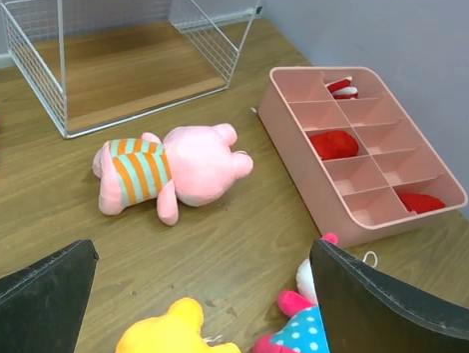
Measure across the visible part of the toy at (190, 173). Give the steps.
Real size ≈ 19.6 cm
Edges: (100, 189), (252, 163)
Apparent size = √((252 - 100)² + (189 - 163)²) = 154 px
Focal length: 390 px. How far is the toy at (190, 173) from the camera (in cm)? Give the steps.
Distance from the camera = focal length · real size / apparent size = 390 · 19.6 / 154 = 49.6 cm
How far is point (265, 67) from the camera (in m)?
0.773
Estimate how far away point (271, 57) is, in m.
0.799
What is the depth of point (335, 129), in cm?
60.7
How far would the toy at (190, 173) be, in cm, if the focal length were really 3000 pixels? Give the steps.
Distance from the camera = focal length · real size / apparent size = 3000 · 19.6 / 154 = 381.8 cm
